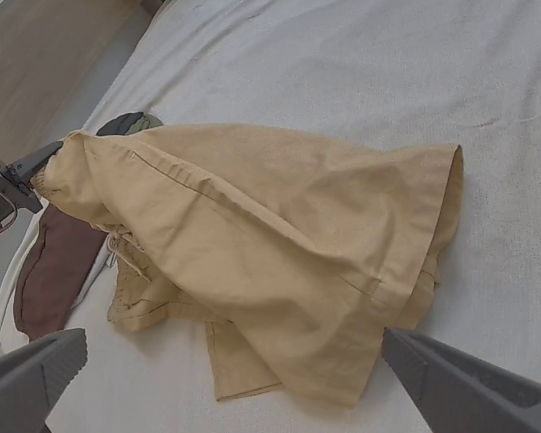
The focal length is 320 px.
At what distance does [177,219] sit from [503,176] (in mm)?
272

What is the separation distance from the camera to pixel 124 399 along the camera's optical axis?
13.18 inches

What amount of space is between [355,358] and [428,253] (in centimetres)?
8.2

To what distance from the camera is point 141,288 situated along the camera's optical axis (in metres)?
0.373

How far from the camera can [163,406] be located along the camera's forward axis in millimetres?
304

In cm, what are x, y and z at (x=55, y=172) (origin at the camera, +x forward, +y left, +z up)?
(34.4, 26.4, 4.9)

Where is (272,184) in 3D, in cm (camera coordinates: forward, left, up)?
(28.1, -0.1, 2.8)

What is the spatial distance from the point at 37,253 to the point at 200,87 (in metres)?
0.468

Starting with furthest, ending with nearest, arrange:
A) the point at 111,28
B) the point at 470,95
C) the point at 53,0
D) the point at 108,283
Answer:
the point at 111,28 > the point at 53,0 > the point at 108,283 > the point at 470,95

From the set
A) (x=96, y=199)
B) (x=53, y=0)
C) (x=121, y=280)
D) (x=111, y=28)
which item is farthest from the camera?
(x=111, y=28)

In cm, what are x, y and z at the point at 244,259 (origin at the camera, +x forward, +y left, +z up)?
(25.8, 2.1, -3.4)

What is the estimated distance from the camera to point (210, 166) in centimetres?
32.6

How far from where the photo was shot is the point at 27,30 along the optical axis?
0.776 m

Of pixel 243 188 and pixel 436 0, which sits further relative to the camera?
pixel 436 0

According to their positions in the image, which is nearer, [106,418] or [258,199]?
[258,199]

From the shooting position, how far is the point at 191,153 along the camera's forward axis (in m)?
0.346

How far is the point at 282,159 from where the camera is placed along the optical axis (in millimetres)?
292

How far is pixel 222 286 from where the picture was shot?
259 millimetres

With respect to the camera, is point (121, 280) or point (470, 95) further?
point (121, 280)

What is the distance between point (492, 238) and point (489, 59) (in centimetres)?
18.2

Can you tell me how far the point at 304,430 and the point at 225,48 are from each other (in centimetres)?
62.5

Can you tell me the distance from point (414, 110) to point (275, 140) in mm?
140

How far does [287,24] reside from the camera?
501 millimetres
